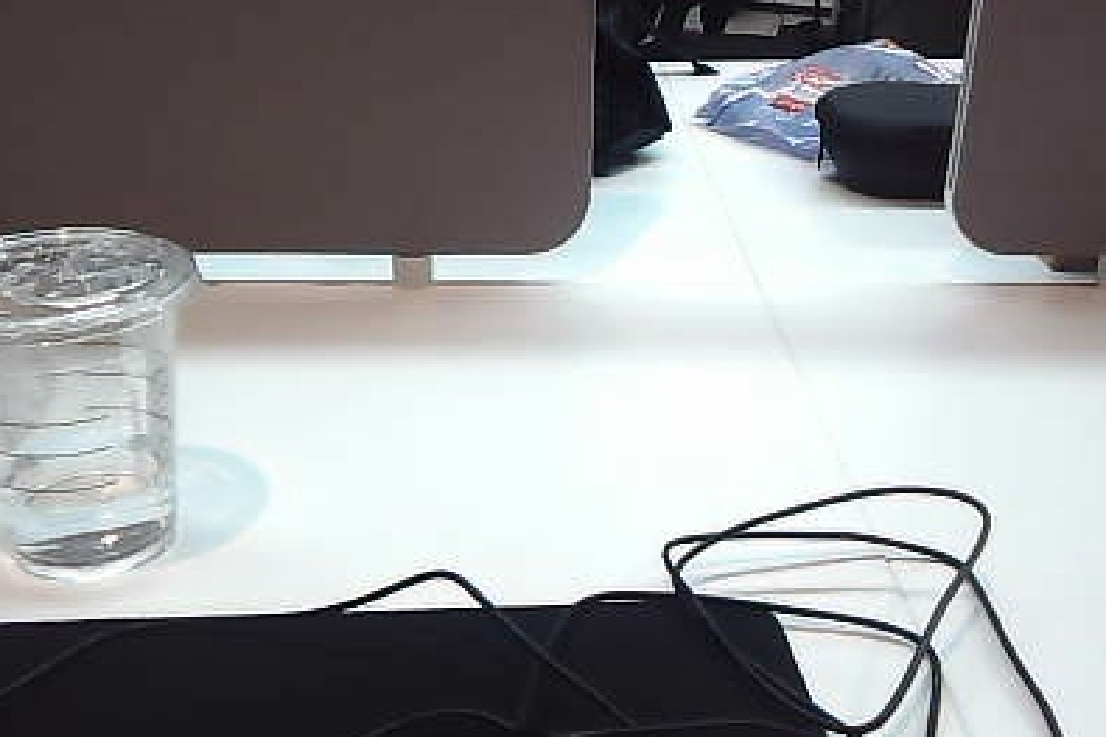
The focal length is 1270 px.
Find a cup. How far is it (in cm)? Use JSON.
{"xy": [54, 323], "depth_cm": 40.1}
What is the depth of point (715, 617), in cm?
42.8
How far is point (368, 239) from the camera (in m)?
0.728
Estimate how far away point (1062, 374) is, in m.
0.624
